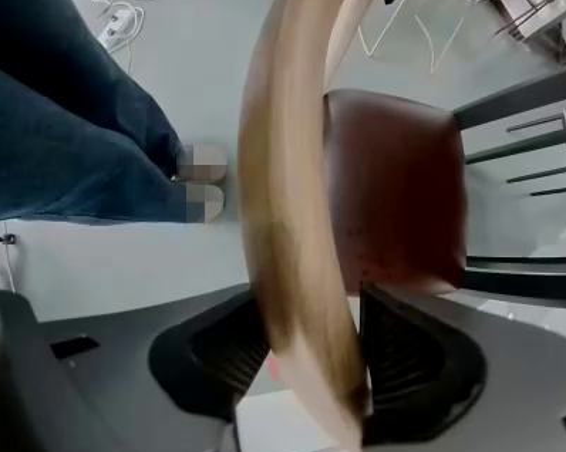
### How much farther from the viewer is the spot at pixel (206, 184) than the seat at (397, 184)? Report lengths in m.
about 0.478 m

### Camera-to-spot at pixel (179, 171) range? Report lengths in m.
about 0.703 m

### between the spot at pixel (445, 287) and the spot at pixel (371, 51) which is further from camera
the spot at pixel (371, 51)

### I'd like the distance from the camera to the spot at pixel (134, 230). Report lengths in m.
about 0.777 m

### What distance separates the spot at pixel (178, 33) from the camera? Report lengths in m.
about 0.648 m

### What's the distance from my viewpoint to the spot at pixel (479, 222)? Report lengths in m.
about 0.821 m

